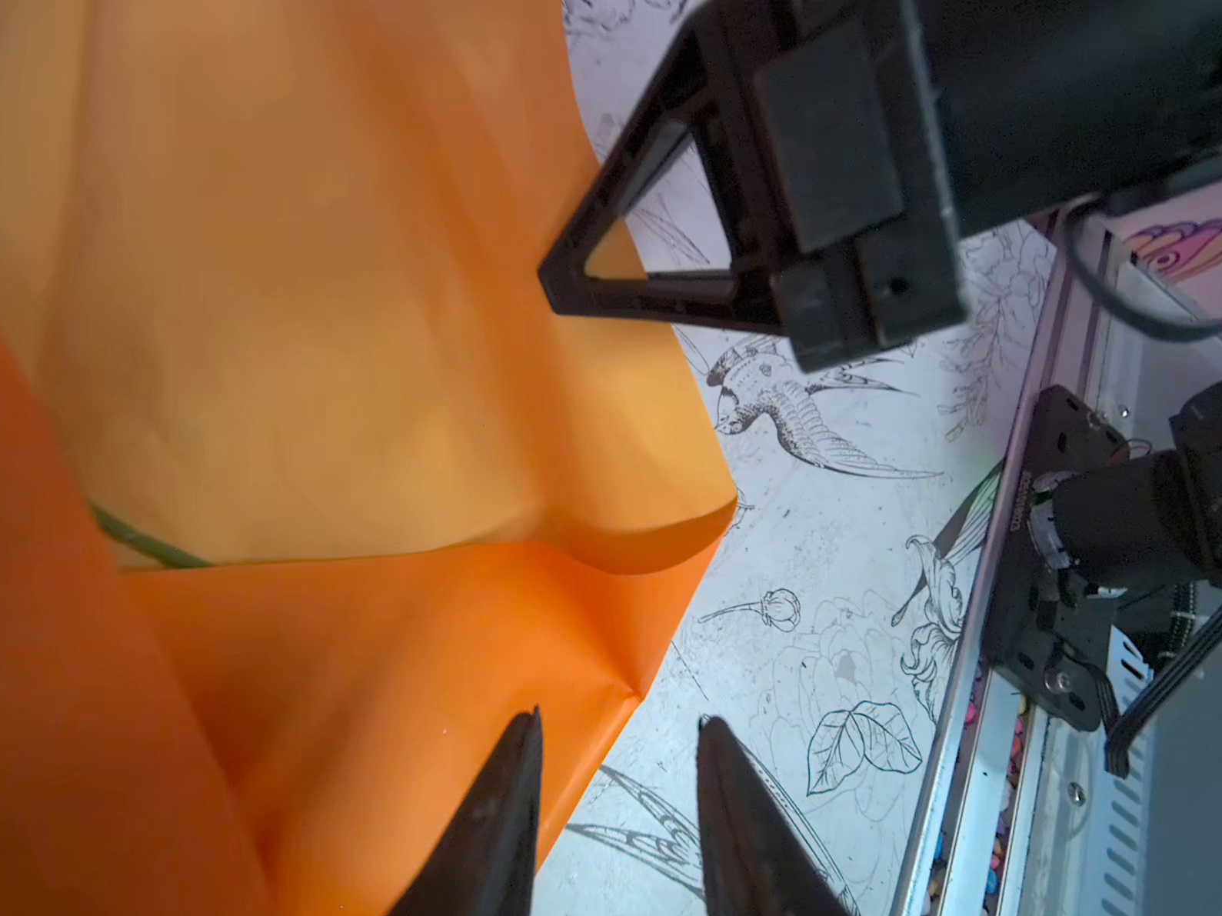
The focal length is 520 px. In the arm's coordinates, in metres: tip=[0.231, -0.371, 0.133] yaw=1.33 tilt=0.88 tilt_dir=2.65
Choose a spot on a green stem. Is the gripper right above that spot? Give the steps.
Green stem: pixel (139, 543)
Spot straight below the gripper: (521, 709)
Offset right in the picture ~ -0.139 m
Offset up in the picture ~ 0.054 m
Picture right, in the arm's axes = (cos(yaw), sin(yaw)) = (cos(1.33), sin(1.33)) = (0.238, 0.971)
Picture up, in the arm's axes = (-sin(yaw), cos(yaw)) = (-0.971, 0.238)
Move = offset right * picture right + offset up * picture up = -0.139 * (0.238, 0.971) + 0.054 * (-0.971, 0.238) = (-0.086, -0.122) m
New position = tip + move = (0.231, -0.371) + (-0.086, -0.122) = (0.145, -0.493) m
Length of the move = sqrt((-0.086)**2 + (-0.122)**2) = 0.149 m
Lined up (within 0.02 m)? 0.149 >= 0.02, so no
